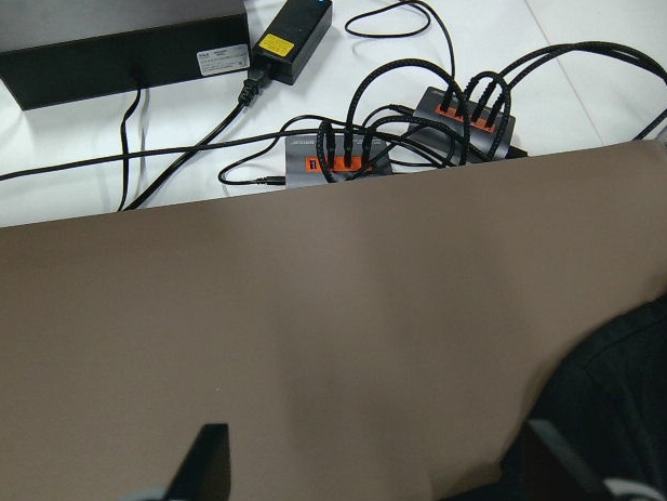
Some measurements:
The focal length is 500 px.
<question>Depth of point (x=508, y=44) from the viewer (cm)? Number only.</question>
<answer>57.5</answer>
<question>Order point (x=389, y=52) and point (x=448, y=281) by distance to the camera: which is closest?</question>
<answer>point (x=448, y=281)</answer>
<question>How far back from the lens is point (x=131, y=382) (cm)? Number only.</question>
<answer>29.6</answer>
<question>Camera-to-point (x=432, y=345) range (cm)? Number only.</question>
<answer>32.4</answer>
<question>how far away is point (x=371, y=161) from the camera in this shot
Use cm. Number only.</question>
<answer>42.1</answer>
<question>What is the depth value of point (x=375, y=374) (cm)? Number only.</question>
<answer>31.1</answer>
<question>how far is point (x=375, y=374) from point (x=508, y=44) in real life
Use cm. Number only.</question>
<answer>44.4</answer>
